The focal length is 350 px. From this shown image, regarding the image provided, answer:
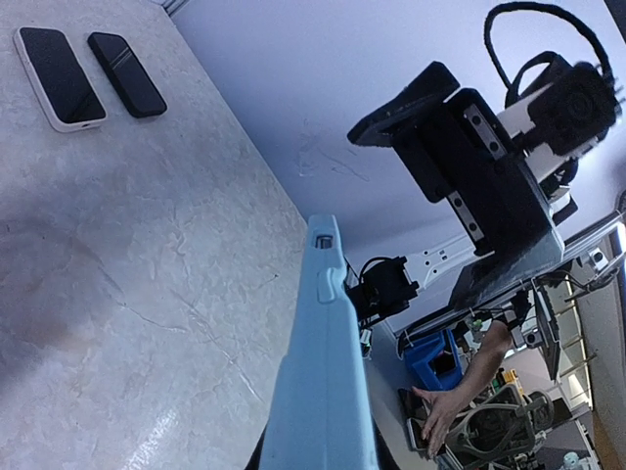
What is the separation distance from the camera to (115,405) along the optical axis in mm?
196

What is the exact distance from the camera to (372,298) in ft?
1.902

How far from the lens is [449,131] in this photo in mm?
198

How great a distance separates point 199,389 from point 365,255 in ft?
1.971

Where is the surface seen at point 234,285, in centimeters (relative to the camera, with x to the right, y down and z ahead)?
(-9.5, 5.9, 40.0)

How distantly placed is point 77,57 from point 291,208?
1.567 feet

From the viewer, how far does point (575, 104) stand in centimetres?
12.4

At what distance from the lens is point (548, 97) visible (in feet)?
0.448

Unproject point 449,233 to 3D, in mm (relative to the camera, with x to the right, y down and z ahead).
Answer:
(315, -5, 764)

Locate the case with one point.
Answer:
(318,392)

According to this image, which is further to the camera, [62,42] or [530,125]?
[62,42]

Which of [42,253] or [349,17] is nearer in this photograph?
[42,253]

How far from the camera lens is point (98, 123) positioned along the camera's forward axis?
0.304 metres

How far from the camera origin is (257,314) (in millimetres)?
411

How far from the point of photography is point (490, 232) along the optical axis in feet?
0.653

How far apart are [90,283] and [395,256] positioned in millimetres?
685

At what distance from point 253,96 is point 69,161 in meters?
0.533

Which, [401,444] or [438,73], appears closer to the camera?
[438,73]
